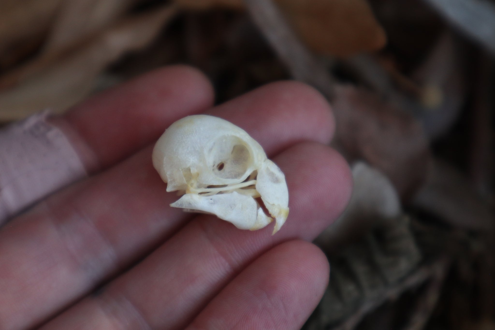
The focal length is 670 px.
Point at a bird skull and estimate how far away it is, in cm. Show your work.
Location: (221, 172)
Edge pixels: (162, 134), (287, 215)
Size in the image = √((287 − 162)² + (215 − 134)²) = 149 px
True size ≈ 3.2 cm
Distance = focal length × true size ÷ size in the image = 670 × 3.2 ÷ 149 = 14.4 cm
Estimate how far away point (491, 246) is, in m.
0.181
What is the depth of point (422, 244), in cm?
17.8
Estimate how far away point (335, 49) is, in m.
0.195
